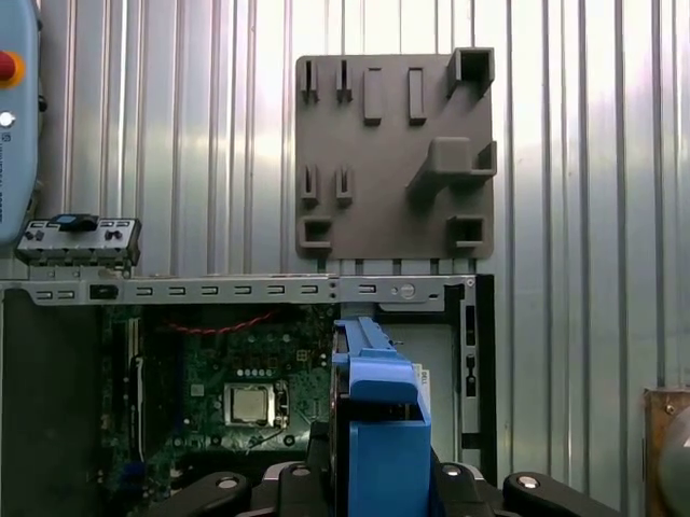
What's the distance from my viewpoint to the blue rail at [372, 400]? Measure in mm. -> 108
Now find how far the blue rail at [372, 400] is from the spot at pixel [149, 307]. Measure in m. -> 0.313
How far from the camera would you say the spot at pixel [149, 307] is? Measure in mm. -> 367
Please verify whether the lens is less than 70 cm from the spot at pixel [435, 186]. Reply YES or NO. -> YES
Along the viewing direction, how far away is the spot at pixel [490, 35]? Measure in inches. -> 18.1
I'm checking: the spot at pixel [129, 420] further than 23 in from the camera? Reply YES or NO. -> NO
